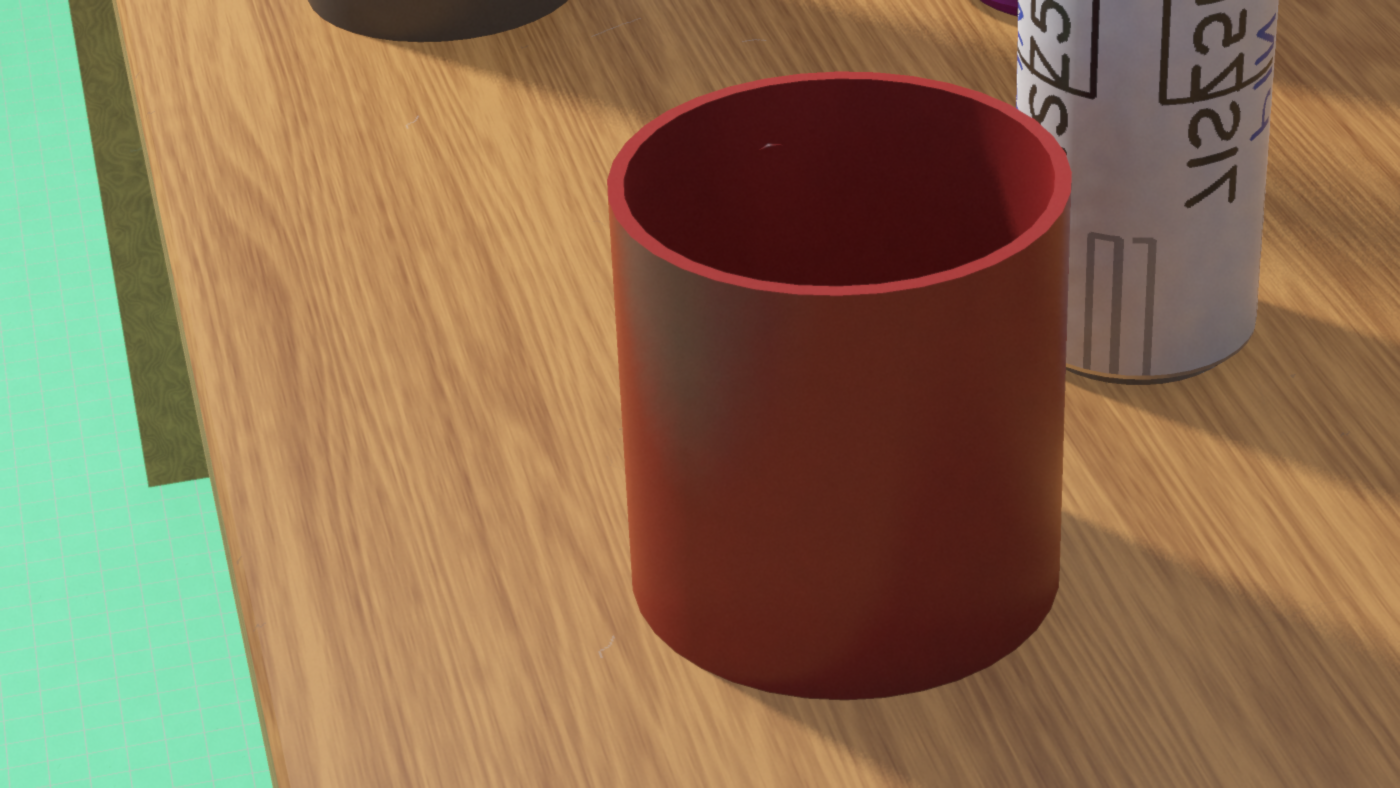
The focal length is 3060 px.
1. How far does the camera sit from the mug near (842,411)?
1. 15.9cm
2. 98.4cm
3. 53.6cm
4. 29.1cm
3.
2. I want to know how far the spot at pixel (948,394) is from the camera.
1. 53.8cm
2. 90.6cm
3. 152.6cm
1.
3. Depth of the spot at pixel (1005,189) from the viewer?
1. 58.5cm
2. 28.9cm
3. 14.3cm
1.
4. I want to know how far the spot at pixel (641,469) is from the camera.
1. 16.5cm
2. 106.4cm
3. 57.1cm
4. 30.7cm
3.
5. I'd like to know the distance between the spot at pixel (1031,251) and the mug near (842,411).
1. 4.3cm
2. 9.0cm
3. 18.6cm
1.
